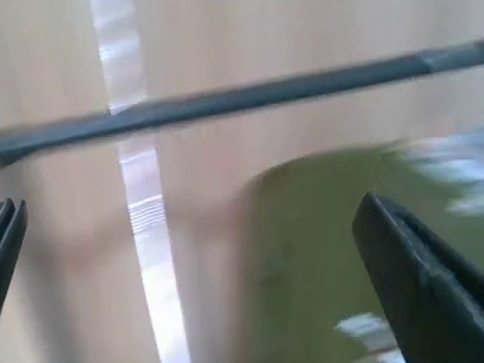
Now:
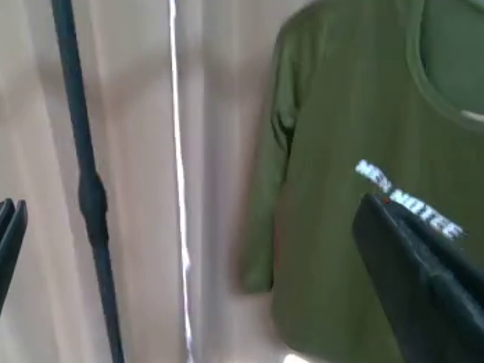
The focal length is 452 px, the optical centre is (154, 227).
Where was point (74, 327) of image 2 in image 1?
out of view
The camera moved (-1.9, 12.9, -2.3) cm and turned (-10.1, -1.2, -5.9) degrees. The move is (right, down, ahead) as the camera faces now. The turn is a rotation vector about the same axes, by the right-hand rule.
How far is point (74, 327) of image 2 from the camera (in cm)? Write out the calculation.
Match in image 1: out of view, so can't triangulate
Depth by eye ≈ 92.8 cm
